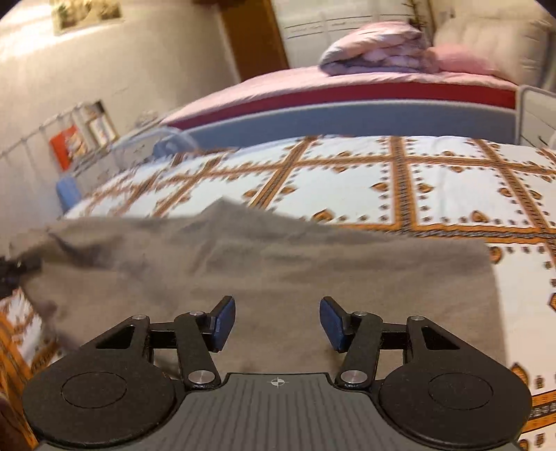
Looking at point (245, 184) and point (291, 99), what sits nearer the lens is point (245, 184).
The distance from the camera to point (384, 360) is fourteen centimetres.
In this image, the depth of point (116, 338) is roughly seven centimetres.
